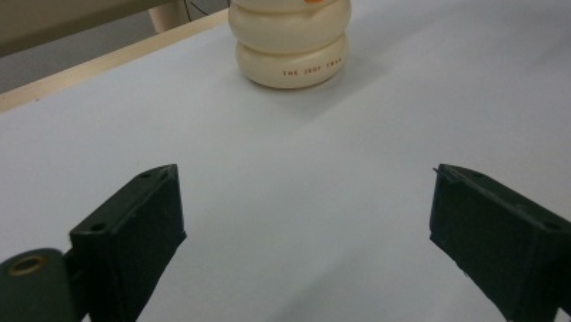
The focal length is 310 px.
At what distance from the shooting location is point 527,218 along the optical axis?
6.6 cm

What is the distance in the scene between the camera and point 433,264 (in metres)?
0.159

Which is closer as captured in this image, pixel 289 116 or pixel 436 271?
pixel 436 271

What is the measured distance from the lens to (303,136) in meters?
0.232

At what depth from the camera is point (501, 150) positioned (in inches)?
8.29

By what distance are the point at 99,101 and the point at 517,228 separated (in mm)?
317

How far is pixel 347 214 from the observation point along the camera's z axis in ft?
0.599

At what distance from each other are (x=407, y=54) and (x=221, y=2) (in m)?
1.594

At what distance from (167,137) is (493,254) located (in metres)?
0.222

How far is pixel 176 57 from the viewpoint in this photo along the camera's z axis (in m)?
0.332

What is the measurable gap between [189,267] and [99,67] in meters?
0.327

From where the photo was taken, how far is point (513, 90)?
256mm

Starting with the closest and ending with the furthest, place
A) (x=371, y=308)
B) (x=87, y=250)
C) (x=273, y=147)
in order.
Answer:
(x=87, y=250)
(x=371, y=308)
(x=273, y=147)

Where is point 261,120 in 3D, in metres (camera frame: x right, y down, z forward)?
(-0.019, -0.033, 0.248)

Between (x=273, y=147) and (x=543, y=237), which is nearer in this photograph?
(x=543, y=237)

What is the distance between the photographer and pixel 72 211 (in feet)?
0.641

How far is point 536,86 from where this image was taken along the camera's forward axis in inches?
10.18

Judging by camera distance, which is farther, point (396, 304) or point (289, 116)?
point (289, 116)

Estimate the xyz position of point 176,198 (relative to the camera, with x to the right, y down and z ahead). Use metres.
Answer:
(-0.030, 0.010, 0.084)

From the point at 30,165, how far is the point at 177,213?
214 mm

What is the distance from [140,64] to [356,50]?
0.744 feet

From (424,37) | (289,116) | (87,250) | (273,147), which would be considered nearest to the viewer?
(87,250)

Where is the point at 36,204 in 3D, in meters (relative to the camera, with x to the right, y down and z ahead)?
(-0.165, 0.029, 0.202)
